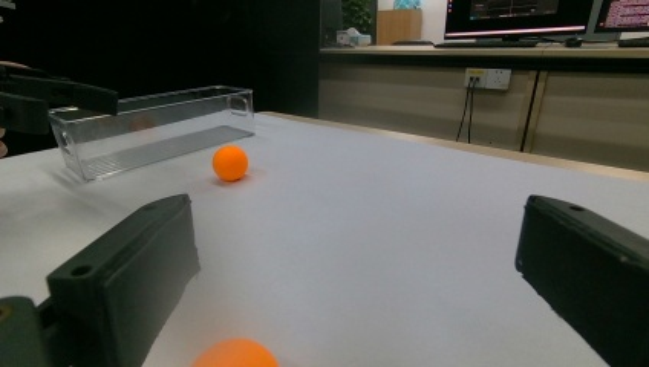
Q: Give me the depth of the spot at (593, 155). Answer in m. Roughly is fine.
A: The range from the camera to the spot at (593, 155) is 1.23 metres.
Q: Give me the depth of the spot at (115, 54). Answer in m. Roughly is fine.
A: The range from the camera to the spot at (115, 54) is 0.81 metres.
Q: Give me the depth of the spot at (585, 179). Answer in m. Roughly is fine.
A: The range from the camera to the spot at (585, 179) is 0.35 metres.
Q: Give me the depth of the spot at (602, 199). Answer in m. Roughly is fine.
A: The range from the camera to the spot at (602, 199) is 0.31 metres.
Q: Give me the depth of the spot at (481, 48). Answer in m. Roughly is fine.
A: The range from the camera to the spot at (481, 48) is 1.38 metres.
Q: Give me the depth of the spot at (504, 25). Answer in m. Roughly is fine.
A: The range from the camera to the spot at (504, 25) is 1.63 metres.
